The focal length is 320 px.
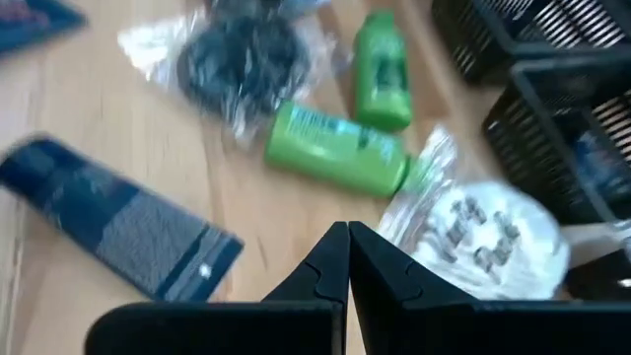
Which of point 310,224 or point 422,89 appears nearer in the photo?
point 310,224

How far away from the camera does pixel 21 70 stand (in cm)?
17.6

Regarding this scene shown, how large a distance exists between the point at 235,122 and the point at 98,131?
73 mm

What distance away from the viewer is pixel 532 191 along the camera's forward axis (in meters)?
0.214

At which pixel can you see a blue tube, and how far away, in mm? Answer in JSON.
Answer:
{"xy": [113, 226], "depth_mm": 139}

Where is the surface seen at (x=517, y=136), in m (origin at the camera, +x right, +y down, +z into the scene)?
(0.131, -0.028, 0.215)

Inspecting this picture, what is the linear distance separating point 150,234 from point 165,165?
44 mm

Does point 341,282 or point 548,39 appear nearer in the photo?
point 341,282

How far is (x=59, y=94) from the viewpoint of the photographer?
0.578ft

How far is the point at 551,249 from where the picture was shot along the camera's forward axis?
18.1 centimetres

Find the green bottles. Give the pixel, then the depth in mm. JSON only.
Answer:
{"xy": [340, 148], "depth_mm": 181}

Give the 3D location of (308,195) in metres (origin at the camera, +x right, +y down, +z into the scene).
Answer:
(-0.008, 0.010, 0.190)

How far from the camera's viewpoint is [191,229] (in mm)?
156

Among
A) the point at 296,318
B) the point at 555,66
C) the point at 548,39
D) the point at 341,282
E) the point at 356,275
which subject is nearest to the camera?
the point at 296,318

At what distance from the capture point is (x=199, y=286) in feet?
0.492

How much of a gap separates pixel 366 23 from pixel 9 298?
0.262 metres

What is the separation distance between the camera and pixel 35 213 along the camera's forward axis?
0.150 meters

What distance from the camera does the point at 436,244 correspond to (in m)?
0.173

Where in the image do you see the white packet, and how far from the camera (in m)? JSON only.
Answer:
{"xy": [480, 237], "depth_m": 0.179}

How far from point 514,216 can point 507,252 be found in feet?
0.078
